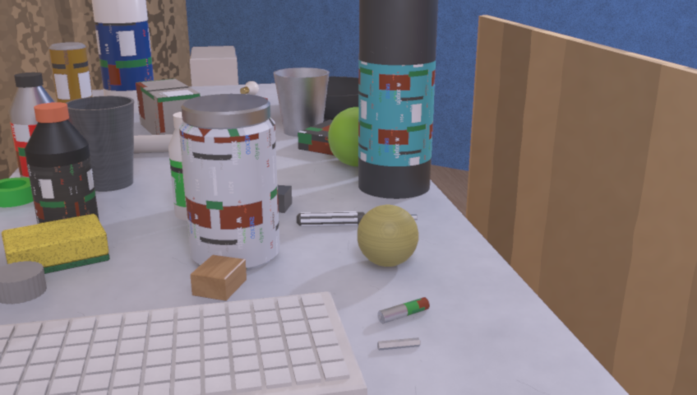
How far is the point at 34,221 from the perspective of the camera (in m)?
0.723

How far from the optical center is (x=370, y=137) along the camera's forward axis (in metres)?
0.774

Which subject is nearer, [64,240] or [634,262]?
[64,240]

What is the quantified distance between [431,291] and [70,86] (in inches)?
28.53

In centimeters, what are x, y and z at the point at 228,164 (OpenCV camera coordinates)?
(-10.2, -2.7, 56.9)

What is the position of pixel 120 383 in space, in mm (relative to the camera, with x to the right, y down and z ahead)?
(-145, 118, 428)

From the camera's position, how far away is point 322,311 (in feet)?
1.682

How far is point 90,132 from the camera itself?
0.776 meters

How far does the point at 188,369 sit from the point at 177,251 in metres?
0.228

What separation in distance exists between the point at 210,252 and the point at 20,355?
18.3cm

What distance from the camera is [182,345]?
1.541 feet

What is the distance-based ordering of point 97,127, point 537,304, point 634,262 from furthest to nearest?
point 634,262
point 97,127
point 537,304

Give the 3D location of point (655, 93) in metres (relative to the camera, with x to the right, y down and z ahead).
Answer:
(0.408, -0.138, 0.896)

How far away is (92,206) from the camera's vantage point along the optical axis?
0.686m

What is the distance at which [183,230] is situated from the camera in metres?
0.700

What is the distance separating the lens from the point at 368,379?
0.460 m

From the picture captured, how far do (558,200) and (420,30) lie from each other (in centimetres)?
57.0

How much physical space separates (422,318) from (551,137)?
2.446 ft

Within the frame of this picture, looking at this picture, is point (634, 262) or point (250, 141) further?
point (634, 262)

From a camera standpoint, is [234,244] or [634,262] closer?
[234,244]

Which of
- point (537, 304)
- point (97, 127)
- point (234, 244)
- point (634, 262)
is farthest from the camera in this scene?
point (634, 262)

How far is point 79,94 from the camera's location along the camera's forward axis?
3.435ft

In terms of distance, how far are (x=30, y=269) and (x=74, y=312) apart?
0.211 ft
